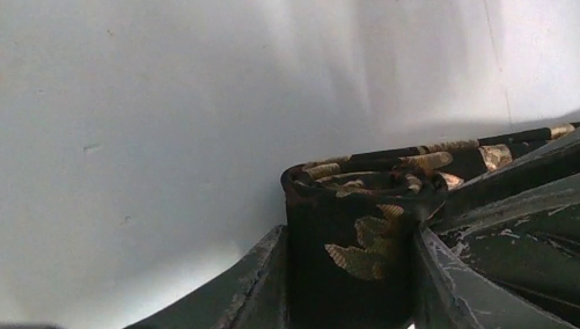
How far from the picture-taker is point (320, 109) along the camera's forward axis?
0.164 meters

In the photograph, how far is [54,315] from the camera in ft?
0.411

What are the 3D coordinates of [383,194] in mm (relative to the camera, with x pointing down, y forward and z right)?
(8, 125, 24)

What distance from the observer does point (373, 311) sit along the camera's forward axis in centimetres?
12.7

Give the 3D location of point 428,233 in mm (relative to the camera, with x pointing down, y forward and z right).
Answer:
(18, 126, 36)

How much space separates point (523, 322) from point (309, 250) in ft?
0.209

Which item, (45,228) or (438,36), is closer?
(45,228)

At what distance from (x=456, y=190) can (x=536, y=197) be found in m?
0.032

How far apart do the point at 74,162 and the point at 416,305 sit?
89 mm

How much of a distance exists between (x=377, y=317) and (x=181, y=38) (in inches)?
3.53

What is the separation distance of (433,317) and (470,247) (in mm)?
53

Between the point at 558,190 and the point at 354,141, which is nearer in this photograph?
the point at 558,190

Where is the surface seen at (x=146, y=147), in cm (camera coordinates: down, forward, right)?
(-0.4, 13.4, -3.6)

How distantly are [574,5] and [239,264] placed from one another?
0.245 meters

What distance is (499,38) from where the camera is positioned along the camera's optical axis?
217mm

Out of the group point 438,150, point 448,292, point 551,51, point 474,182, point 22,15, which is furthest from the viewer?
point 551,51

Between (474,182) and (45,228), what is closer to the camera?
(45,228)

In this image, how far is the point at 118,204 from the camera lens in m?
0.131

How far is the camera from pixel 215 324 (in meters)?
0.078

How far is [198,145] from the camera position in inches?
5.58

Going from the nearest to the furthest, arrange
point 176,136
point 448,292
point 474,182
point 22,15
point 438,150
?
point 448,292
point 22,15
point 176,136
point 474,182
point 438,150

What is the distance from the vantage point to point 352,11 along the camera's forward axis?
16.8cm

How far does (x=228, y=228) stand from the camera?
0.489ft
